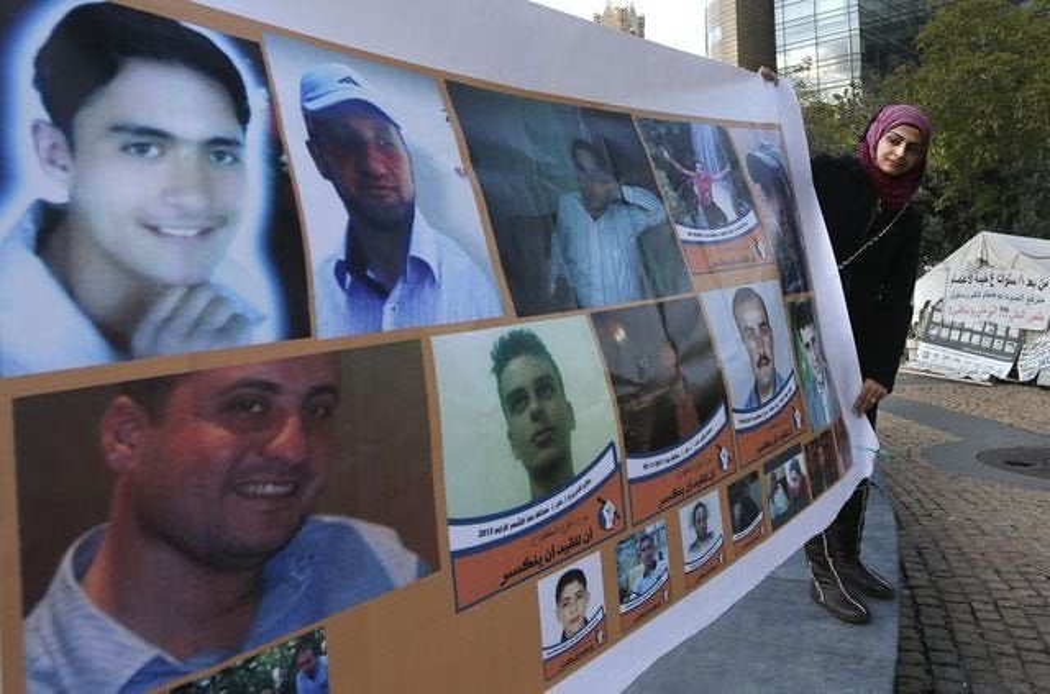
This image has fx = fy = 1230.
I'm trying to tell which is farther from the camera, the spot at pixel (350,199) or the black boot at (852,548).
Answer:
The black boot at (852,548)
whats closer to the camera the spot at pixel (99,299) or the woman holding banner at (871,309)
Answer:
The spot at pixel (99,299)
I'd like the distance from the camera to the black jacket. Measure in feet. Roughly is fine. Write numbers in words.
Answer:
Thirteen feet
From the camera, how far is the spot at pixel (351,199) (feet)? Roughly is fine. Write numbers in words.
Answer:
Seven feet
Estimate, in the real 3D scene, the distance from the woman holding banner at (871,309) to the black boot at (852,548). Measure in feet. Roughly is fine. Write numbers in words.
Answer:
Three feet
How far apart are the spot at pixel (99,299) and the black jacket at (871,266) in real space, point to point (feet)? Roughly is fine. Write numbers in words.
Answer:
Nine feet
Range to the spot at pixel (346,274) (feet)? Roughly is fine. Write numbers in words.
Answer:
Seven feet
